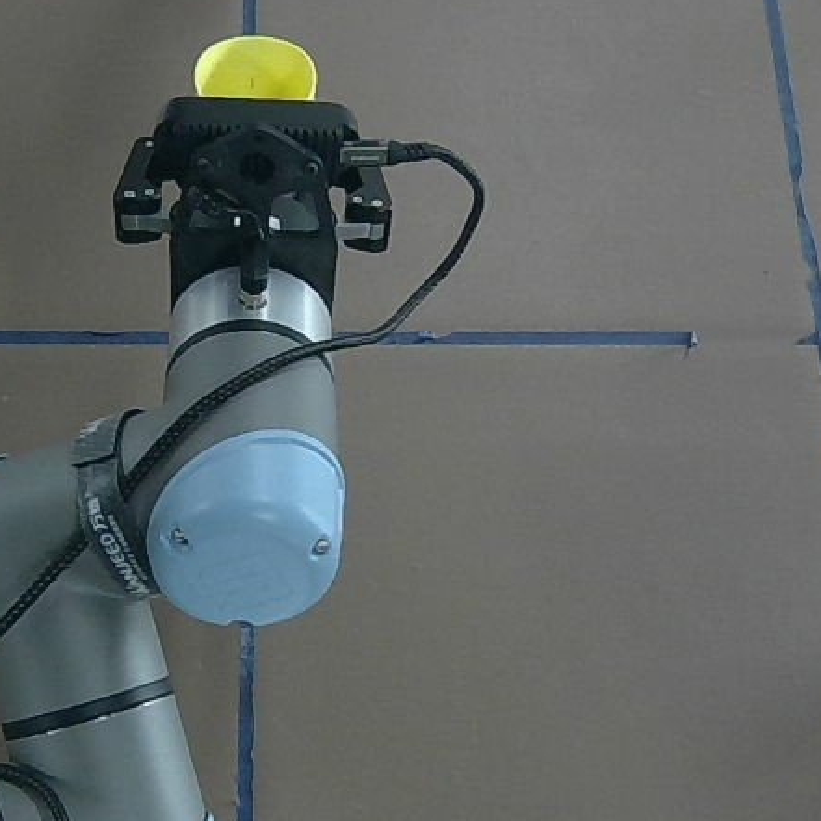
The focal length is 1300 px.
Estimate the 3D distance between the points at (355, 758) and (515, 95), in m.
0.51
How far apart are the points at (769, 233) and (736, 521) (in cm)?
22.5
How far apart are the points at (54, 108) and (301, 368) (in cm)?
52.0
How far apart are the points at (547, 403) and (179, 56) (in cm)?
38.5
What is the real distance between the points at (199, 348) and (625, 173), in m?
0.52
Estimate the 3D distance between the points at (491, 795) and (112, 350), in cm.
38.7
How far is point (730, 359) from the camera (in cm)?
89.5
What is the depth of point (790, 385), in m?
0.89
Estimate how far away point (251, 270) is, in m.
0.56
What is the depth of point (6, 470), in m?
0.55
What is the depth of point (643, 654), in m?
0.82
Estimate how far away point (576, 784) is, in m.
0.79
